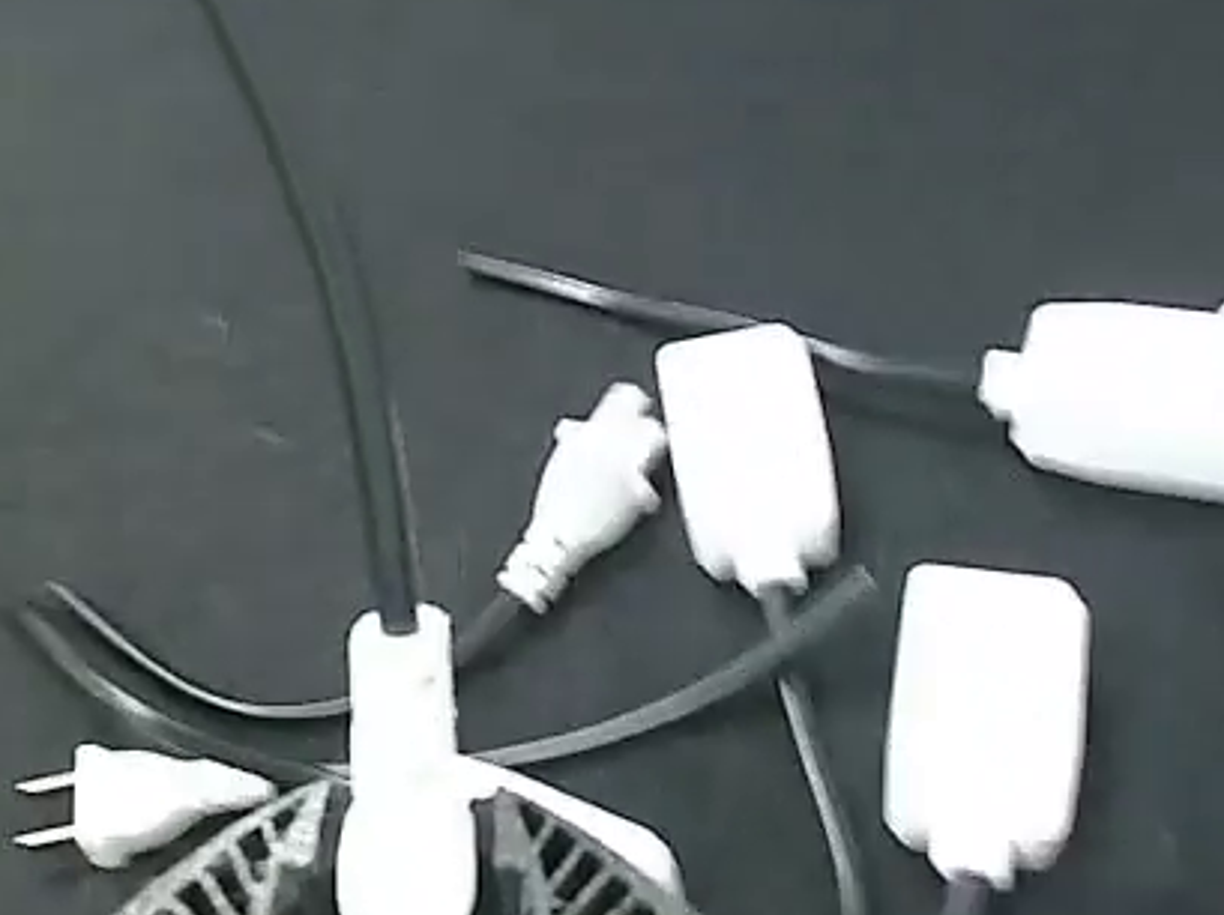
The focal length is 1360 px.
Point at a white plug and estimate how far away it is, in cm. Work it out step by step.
Location: (136, 799)
Edges: (137, 853), (149, 752)
Apparent size = √((149 − 137)² + (853 − 752)²) = 102 px
Real size ≈ 2.2 cm
Depth = focal length × real size ÷ apparent size = 1360 × 2.2 ÷ 102 = 29.3 cm
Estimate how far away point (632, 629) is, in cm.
28.6
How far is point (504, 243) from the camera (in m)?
0.36
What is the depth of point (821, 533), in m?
0.28
